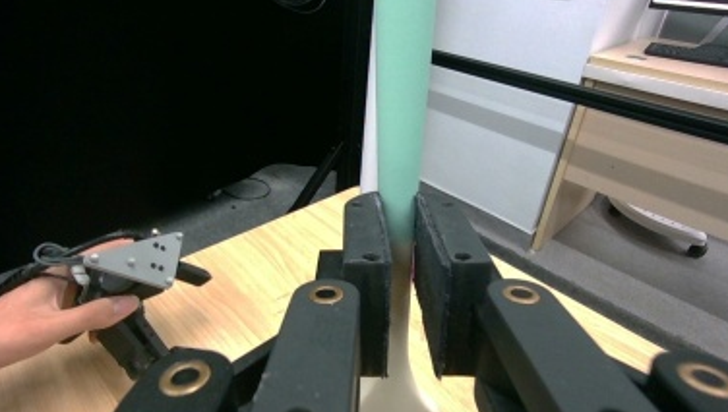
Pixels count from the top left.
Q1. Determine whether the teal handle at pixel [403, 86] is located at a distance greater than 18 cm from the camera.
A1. no

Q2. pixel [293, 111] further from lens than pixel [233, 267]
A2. yes

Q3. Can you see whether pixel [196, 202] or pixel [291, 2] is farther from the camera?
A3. pixel [196, 202]

